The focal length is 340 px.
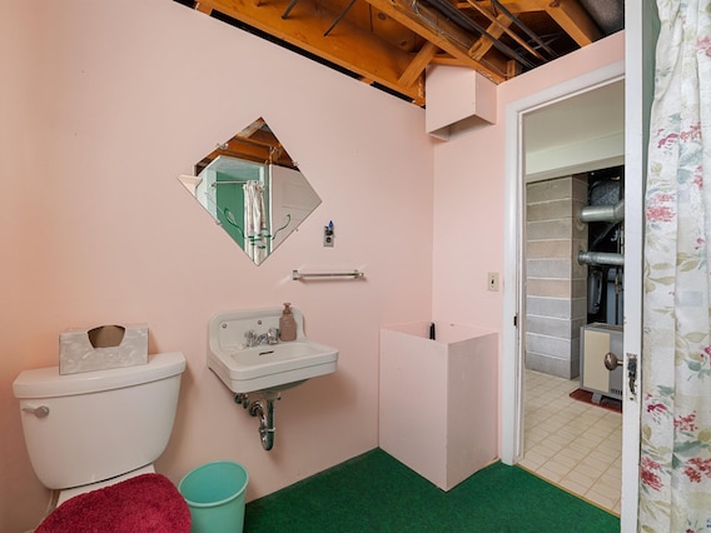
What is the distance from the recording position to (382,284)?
6.92ft

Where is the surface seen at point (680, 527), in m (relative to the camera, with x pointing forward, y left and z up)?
(0.78, -0.72, -0.58)

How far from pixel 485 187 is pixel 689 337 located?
1.47 metres

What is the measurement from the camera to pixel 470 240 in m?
2.20

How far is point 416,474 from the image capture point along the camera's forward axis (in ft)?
6.12

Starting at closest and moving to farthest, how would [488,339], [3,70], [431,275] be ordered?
[3,70] → [488,339] → [431,275]

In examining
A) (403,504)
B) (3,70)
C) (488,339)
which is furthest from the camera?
(488,339)

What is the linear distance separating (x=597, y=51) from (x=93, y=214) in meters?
2.38

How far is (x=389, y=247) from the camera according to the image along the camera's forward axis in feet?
7.04

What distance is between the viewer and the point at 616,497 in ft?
5.75

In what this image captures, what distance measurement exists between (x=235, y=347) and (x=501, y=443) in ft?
5.43

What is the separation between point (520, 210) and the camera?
1991mm

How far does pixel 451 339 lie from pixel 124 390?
6.08 feet

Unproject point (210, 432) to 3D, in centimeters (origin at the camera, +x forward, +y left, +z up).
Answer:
(147, 65, -74)

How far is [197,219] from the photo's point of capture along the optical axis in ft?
4.70

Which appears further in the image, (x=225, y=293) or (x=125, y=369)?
(x=225, y=293)

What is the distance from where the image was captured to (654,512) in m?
0.83

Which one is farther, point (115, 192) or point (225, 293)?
point (225, 293)

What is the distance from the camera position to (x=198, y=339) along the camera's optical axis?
4.71 feet

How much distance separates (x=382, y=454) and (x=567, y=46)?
2695 millimetres

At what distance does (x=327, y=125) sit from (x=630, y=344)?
1.62 metres

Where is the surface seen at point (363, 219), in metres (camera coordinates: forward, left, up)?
(2.01, -0.04, 0.28)

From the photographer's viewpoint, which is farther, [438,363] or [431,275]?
[431,275]
